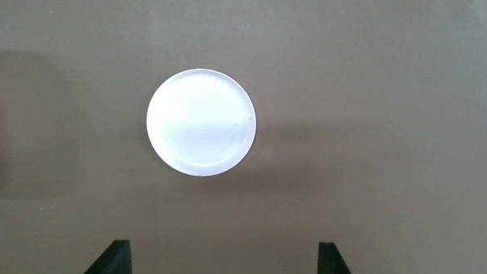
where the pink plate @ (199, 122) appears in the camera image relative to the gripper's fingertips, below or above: above
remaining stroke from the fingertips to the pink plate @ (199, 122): 16in
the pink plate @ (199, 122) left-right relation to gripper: left
